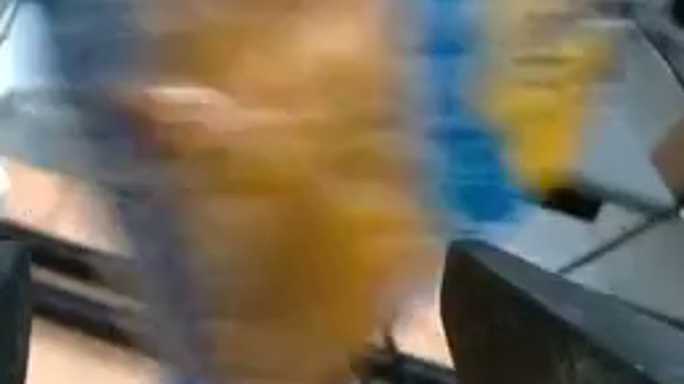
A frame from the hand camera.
The depth of the surface at (444,229) is 5 in.
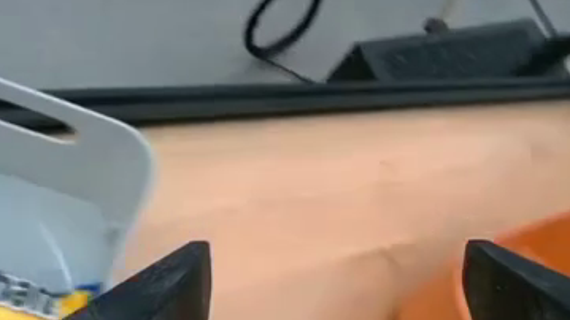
The depth of the surface at (94,273) is 11 in.
